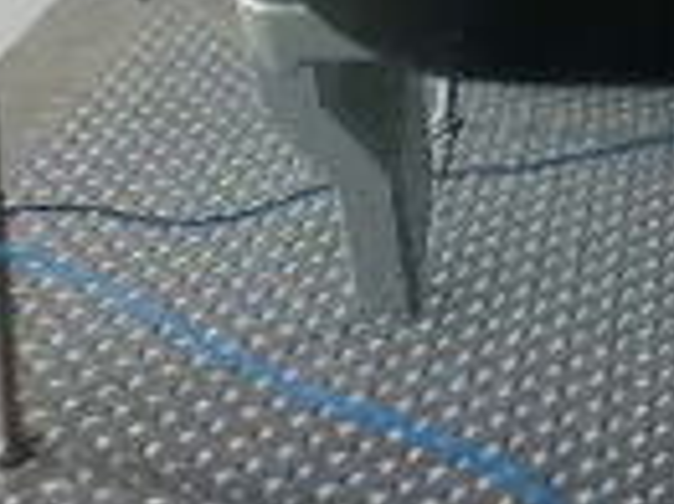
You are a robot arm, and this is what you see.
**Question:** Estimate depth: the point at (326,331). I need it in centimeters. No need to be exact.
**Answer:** 71 centimeters

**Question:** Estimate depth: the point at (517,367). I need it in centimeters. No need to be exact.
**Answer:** 69 centimeters

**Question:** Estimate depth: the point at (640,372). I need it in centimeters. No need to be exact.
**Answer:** 69 centimeters

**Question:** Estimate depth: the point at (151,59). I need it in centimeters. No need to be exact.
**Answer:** 93 centimeters

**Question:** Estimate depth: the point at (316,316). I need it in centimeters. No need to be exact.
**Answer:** 72 centimeters

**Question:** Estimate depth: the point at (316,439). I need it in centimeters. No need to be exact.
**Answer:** 64 centimeters

